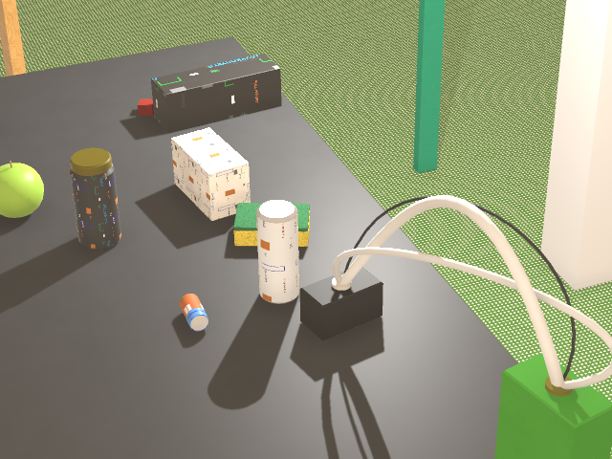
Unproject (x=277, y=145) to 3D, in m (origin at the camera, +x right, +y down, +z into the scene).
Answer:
(-0.045, -0.135, 2.053)

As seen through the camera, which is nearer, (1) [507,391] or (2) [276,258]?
(1) [507,391]

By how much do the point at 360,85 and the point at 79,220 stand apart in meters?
2.571

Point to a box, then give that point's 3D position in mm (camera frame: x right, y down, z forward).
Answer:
(216, 93), at (-147, -224, 2097)

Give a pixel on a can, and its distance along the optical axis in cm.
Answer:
[278,251], 163.7 cm

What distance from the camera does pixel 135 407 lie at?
4.966 ft

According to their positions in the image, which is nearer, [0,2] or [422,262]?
[422,262]

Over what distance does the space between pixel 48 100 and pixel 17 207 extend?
40.8 centimetres

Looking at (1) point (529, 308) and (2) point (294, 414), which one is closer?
(1) point (529, 308)

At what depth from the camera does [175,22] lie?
15.497ft

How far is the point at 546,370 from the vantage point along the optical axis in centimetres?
132.6

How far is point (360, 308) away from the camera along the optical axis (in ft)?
5.343

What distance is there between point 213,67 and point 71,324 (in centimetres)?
64.1

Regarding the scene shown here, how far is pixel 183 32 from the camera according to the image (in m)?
4.642

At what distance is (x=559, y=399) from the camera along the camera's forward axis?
4.225ft

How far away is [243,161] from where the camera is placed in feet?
6.066

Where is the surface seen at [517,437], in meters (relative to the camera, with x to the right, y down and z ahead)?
(0.223, 0.219, 1.343)

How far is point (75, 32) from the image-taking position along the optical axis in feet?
15.272

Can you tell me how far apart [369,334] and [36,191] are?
55.4 centimetres
